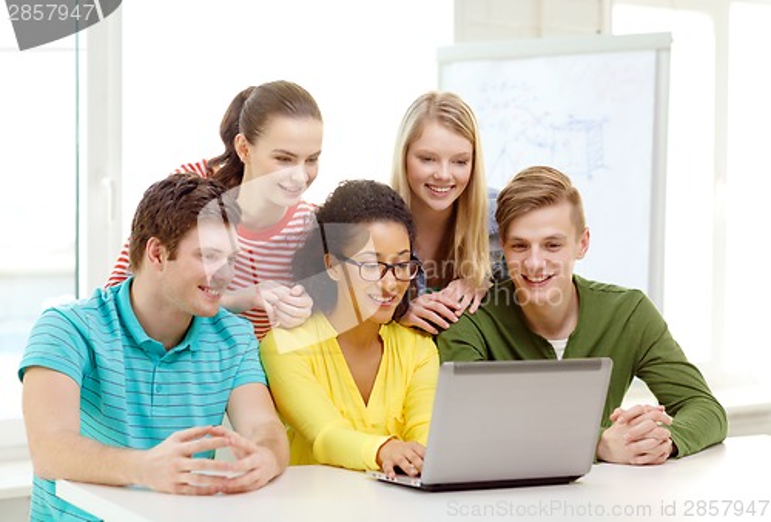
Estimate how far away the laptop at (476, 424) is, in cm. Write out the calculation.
Opposite edges: (369, 473), (591, 466)
Real size ≈ 32.7 cm
Size in the image = √((591 − 369)² + (473 − 466)²) = 222 px
Focal length ≈ 1930 px
Distance = focal length × real size / size in the image = 1930 × 32.7 / 222 = 284.3 cm
